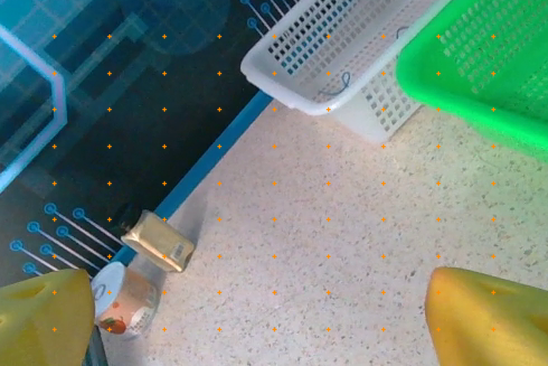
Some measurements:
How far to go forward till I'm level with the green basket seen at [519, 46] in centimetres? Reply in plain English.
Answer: Measured along the approach axis, the fingertips are short of the green basket seen at [519, 46] by 34.0 cm.
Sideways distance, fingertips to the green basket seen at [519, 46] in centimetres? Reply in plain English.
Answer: In the left-right direction, the green basket seen at [519, 46] is displaced from the claw by 25.3 cm to the right.
